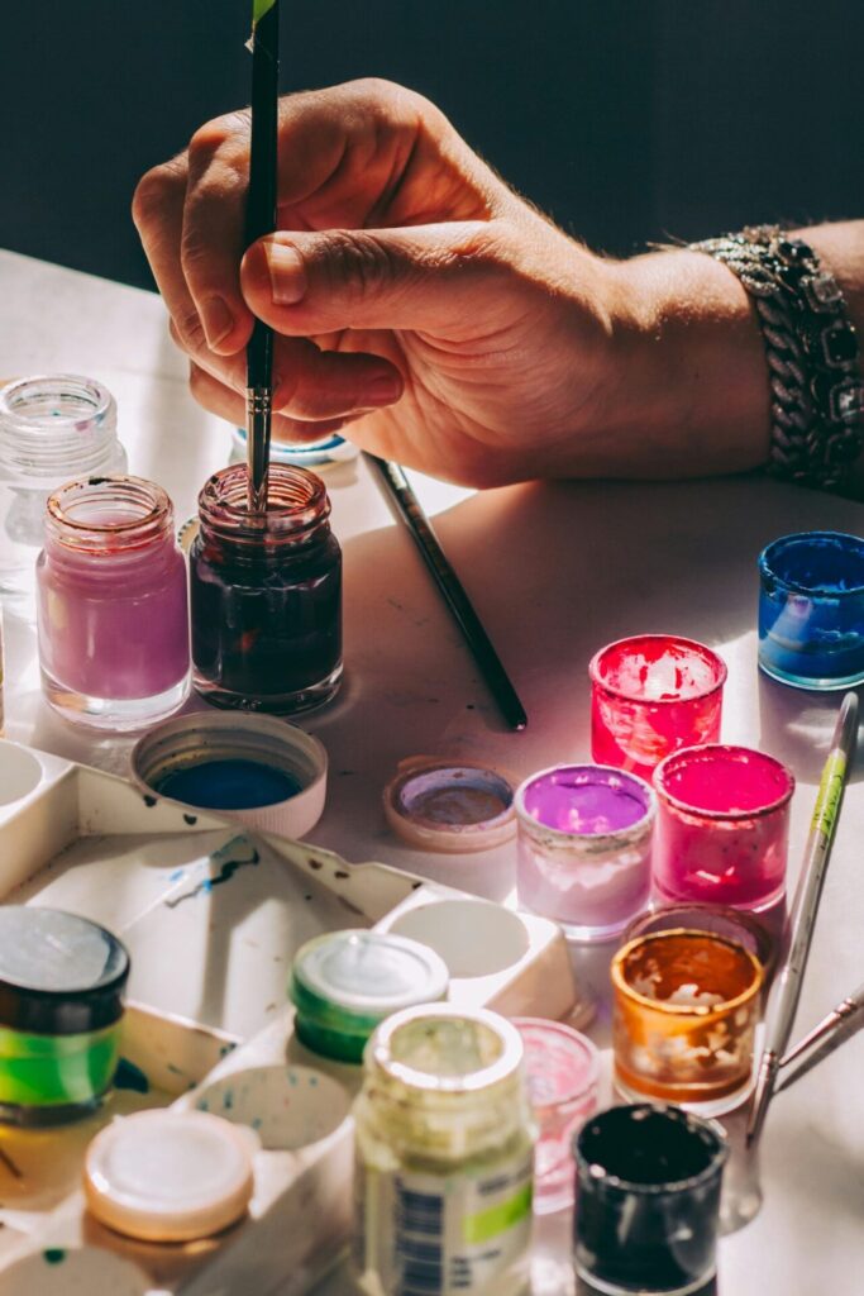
**How far is the orange paint pot at pixel 686,1019 from the jar of black paint at pixel 267,594?**
Roughly 17.6 cm.

**Could you tell me how far apart the pink paint pot at pixel 557,1102 and the paintbrush at pixel 450,591 really are?**
Roughly 22.4 cm.

**Distance of the paintbrush at pixel 450,591 from the lens?**
Roughly 77.9 cm.

**Work out how far the glass jar at pixel 111,604 is from the jar cap at pixel 237,768.**
Roughly 5.2 cm.

**distance from camera to the pink paint pot at pixel 557,1102?**
Roughly 58.2 cm.

**What's the distance from my viewpoint to the glass jar at pixel 111,604?**
Roughly 70.8 cm.

